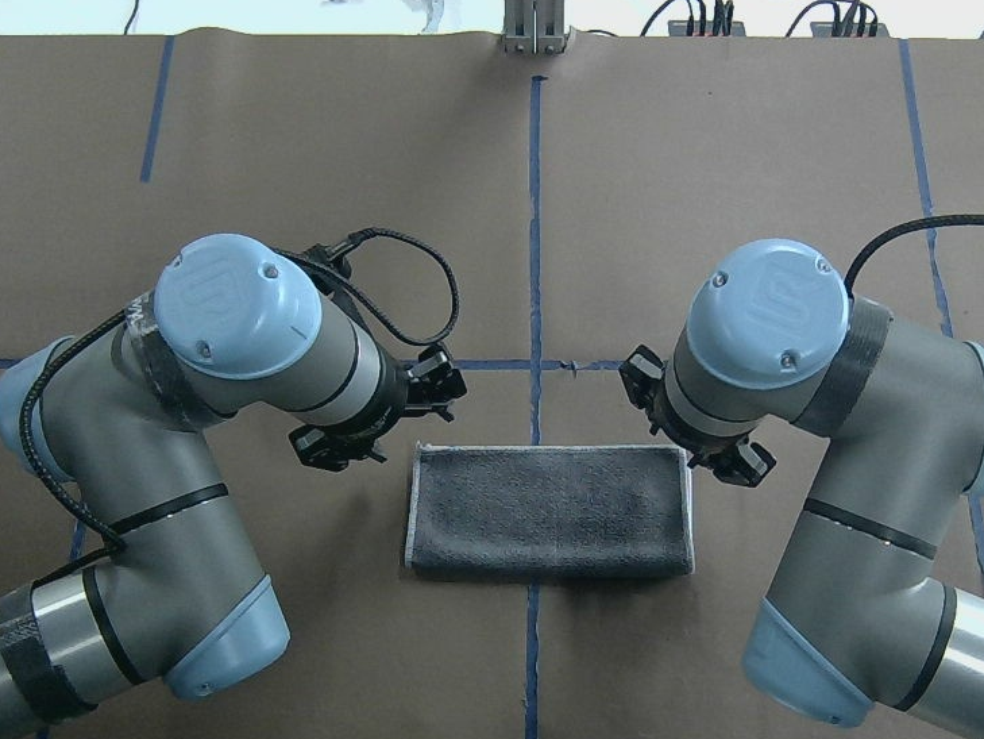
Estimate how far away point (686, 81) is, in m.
1.021
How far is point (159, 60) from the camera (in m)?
1.022
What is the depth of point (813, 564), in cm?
51.0
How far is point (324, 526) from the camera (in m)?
0.838
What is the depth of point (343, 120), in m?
0.994
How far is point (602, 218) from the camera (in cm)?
95.6
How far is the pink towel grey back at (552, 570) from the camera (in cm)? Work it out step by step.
Endpoints: (409, 566), (694, 574)
Real size ≈ 24.8 cm
Apparent size = √((694 - 409)² + (574 - 566)²) = 285 px
Focal length ≈ 940 px
Distance = focal length · real size / apparent size = 940 · 24.8 / 285 = 81.8 cm
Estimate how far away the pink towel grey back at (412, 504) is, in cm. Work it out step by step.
Endpoints: (409, 566), (415, 441)
Real size ≈ 11.8 cm
Apparent size = √((415 - 409)² + (566 - 441)²) = 125 px
Distance = focal length · real size / apparent size = 940 · 11.8 / 125 = 88.7 cm
